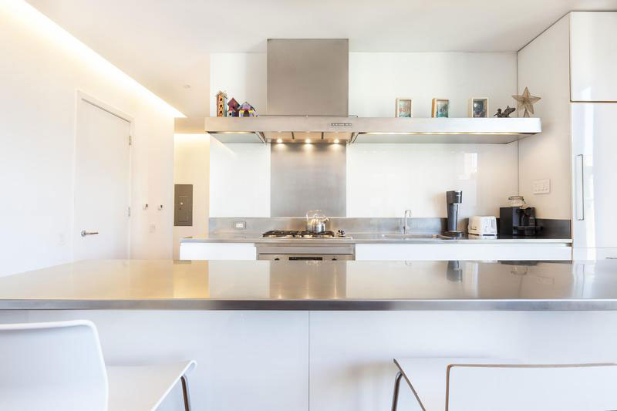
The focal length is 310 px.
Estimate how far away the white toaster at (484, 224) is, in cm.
267.6
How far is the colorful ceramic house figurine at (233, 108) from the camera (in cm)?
270.1
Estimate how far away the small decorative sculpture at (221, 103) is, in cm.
272.3
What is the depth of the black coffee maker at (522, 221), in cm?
276.8
